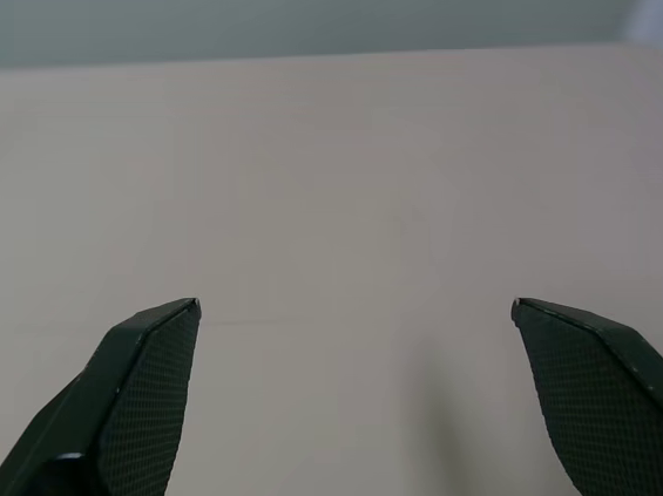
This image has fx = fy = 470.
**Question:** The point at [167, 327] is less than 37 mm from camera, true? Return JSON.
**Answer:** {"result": false}

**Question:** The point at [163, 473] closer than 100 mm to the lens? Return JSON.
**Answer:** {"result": true}

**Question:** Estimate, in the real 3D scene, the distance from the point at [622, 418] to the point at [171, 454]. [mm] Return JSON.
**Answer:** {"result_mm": 72}

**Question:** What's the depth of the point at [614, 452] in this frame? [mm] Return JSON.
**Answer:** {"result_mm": 70}

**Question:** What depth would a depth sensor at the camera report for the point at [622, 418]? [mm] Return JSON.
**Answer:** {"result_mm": 69}

